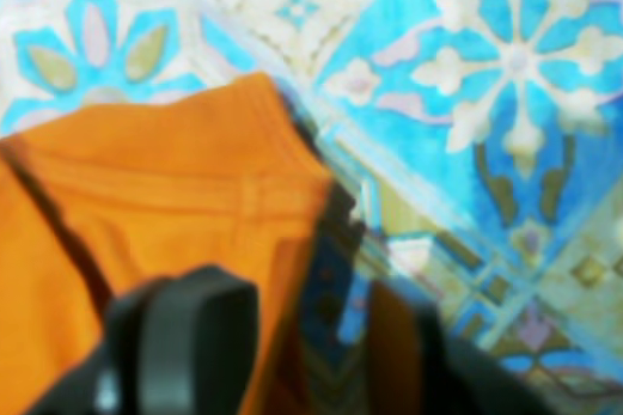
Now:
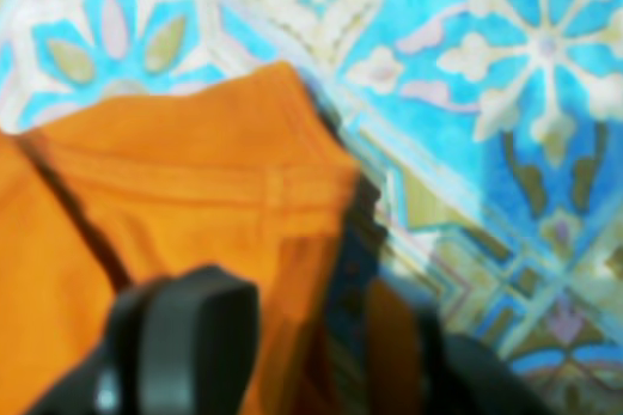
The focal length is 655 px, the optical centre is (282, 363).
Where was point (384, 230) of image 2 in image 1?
[358, 237]
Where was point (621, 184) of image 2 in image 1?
[588, 196]
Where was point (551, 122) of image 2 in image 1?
[522, 135]
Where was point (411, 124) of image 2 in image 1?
[387, 135]
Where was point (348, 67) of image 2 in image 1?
[325, 78]
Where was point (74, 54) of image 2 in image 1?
[56, 61]
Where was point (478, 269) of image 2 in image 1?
[450, 277]
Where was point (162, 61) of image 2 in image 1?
[142, 70]
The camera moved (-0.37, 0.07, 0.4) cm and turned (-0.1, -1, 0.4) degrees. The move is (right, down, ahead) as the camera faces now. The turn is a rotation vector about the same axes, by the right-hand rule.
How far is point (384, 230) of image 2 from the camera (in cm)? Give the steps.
Match in image 1: (358, 237)
Lens distortion: small
Without the rotation = (358, 237) rotated by (0.1, 1, -0.4) degrees = (369, 235)
Parallax in x = 369 - 384 = -15 px
Pixels from centre = 369 - 282 = 87 px
Depth = (focal length · move right - pixels from centre · move ahead) / parallax = (655 · (-0.37) - 87 · 0.4) / (-15) = (-242.35 - 34.8) / (-15) = -277.15 / (-15) = 18.5 cm
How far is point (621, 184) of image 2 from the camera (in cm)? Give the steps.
Match in image 1: (588, 196)
Lens distortion: small
Without the rotation = (588, 196) rotated by (0.1, 1, -0.4) degrees = (601, 191)
Parallax in x = 601 - 621 = -20 px
Pixels from centre = 601 - 282 = 319 px
Depth = (focal length · move right - pixels from centre · move ahead) / parallax = (655 · (-0.37) - 319 · 0.4) / (-20) = (-242.35 - 127.6) / (-20) = -369.95 / (-20) = 18.5 cm
